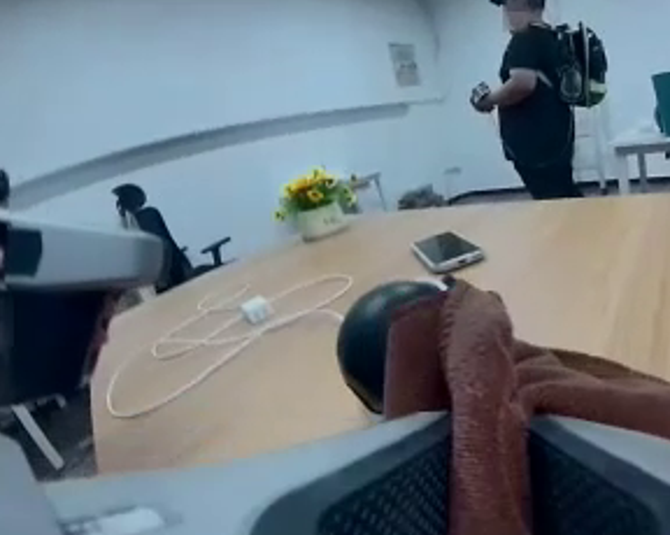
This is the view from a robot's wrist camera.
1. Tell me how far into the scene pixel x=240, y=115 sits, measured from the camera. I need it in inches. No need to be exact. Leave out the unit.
119
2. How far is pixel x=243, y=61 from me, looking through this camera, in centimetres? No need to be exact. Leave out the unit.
296
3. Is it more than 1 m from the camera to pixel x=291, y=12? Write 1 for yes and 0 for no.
1
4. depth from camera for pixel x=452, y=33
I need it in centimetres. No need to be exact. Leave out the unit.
382
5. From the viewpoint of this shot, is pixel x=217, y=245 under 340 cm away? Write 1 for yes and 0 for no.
1
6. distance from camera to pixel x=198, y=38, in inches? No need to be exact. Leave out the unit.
108
